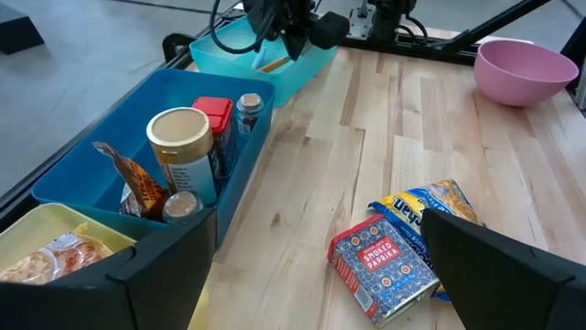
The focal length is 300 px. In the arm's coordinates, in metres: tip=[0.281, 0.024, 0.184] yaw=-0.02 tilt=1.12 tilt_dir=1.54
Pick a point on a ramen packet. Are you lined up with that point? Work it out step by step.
Ramen packet: pixel (401, 206)
Where the gripper would land, going straight down: below the picture
Error right in the picture ≈ 0.110 m
Error up in the picture ≈ 0.134 m
Picture right, in the arm's axes = (cos(yaw), sin(yaw)) = (cos(-0.02), sin(-0.02)) = (1.000, -0.020)
Picture up, in the arm's axes = (-sin(yaw), cos(yaw)) = (0.020, 1.000)
Move = error right · picture right + error up · picture up = 0.110 · (1.000, -0.020) + 0.134 · (0.020, 1.000) = (0.113, 0.132) m
New position = tip + move = (0.281, 0.024) + (0.113, 0.132) = (0.394, 0.156) m
Distance to move = √(0.113² + 0.132²) = 0.174 m
Lined up (within 0.02 m)? 0.174 ≥ 0.02, so no
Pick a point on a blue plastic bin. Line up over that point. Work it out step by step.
Blue plastic bin: pixel (82, 183)
Where the gripper would land, going straight down: below the picture
Error right in the picture ≈ -0.250 m
Error up in the picture ≈ 0.158 m
Picture right, in the arm's axes = (cos(yaw), sin(yaw)) = (cos(-0.02), sin(-0.02)) = (1.000, -0.020)
Picture up, in the arm's axes = (-sin(yaw), cos(yaw)) = (0.020, 1.000)
Move = error right · picture right + error up · picture up = -0.250 · (1.000, -0.020) + 0.158 · (0.020, 1.000) = (-0.247, 0.163) m
New position = tip + move = (0.281, 0.024) + (-0.247, 0.163) = (0.034, 0.187) m
Distance to move = √((-0.247)² + 0.163²) = 0.296 m
Lined up before the move (within 0.02 m)? 0.296 ≥ 0.02, so no
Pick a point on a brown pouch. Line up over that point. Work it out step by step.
Brown pouch: pixel (145, 196)
Where the gripper would land, going straight down: below the picture
Error right in the picture ≈ -0.151 m
Error up in the picture ≈ 0.114 m
Picture right, in the arm's axes = (cos(yaw), sin(yaw)) = (cos(-0.02), sin(-0.02)) = (1.000, -0.020)
Picture up, in the arm's axes = (-sin(yaw), cos(yaw)) = (0.020, 1.000)
Move = error right · picture right + error up · picture up = -0.151 · (1.000, -0.020) + 0.114 · (0.020, 1.000) = (-0.149, 0.117) m
New position = tip + move = (0.281, 0.024) + (-0.149, 0.117) = (0.132, 0.141) m
Distance to move = √((-0.149)² + 0.117²) = 0.189 m
Lined up before the move (within 0.02 m)? 0.189 ≥ 0.02, so no
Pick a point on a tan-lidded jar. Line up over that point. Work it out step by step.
Tan-lidded jar: pixel (178, 128)
Where the gripper would land, going straight down: below the picture
Error right in the picture ≈ -0.122 m
Error up in the picture ≈ 0.165 m
Picture right, in the arm's axes = (cos(yaw), sin(yaw)) = (cos(-0.02), sin(-0.02)) = (1.000, -0.020)
Picture up, in the arm's axes = (-sin(yaw), cos(yaw)) = (0.020, 1.000)
Move = error right · picture right + error up · picture up = -0.122 · (1.000, -0.020) + 0.165 · (0.020, 1.000) = (-0.119, 0.167) m
New position = tip + move = (0.281, 0.024) + (-0.119, 0.167) = (0.162, 0.191) m
Distance to move = √((-0.119)² + 0.167²) = 0.205 m
Lined up before the move (within 0.02 m)? 0.205 ≥ 0.02, so no
